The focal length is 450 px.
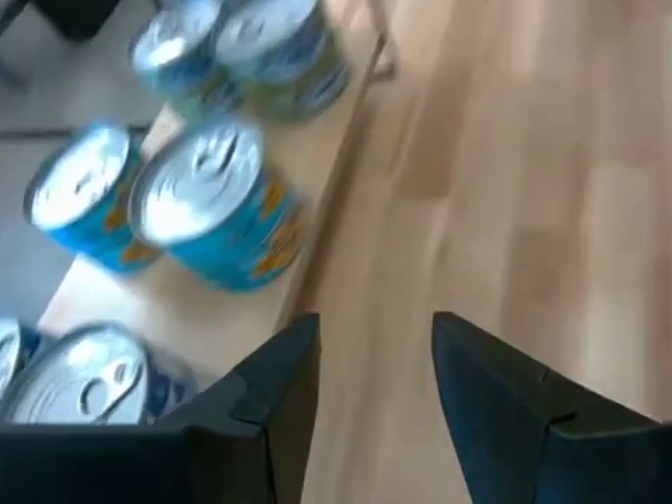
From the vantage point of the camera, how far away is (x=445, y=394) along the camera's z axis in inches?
3.77

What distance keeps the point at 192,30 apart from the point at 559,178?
28.4cm

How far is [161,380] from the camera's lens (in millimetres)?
199

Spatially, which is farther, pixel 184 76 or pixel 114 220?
pixel 184 76

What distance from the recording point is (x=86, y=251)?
291 mm

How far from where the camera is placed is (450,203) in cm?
31.2

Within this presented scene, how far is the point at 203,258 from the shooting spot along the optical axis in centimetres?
24.3

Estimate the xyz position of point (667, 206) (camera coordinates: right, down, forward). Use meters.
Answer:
(0.191, -0.026, 0.258)

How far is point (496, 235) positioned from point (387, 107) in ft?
0.52

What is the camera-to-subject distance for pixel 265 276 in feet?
0.88

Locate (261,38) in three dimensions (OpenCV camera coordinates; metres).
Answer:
(-0.050, -0.142, 0.303)

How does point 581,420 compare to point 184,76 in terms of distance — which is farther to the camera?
point 184,76

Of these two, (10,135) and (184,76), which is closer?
(184,76)

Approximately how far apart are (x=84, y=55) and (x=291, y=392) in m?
3.38

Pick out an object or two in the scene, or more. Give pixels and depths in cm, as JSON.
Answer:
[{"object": "blue-labelled tin", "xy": [223, 199], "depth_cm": 23.3}]

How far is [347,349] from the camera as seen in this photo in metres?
0.28

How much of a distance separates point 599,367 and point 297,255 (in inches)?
6.93

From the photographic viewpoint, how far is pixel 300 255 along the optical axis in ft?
0.92
